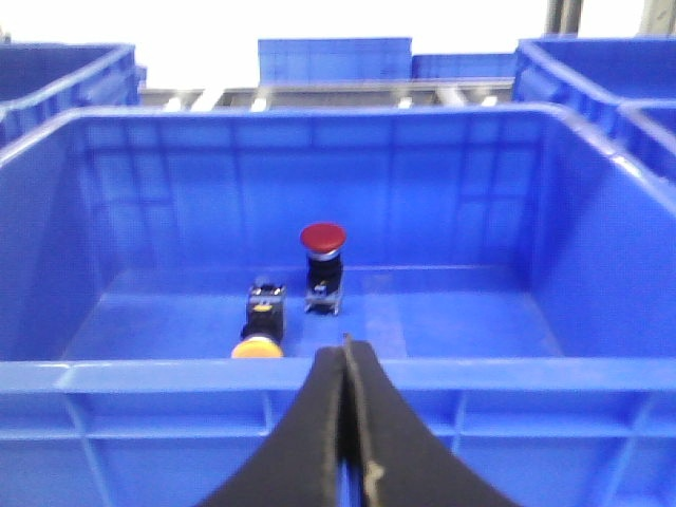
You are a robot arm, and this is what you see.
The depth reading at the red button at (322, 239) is 428mm.
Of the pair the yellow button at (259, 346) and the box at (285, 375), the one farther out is the yellow button.
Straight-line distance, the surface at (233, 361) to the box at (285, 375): 20mm.
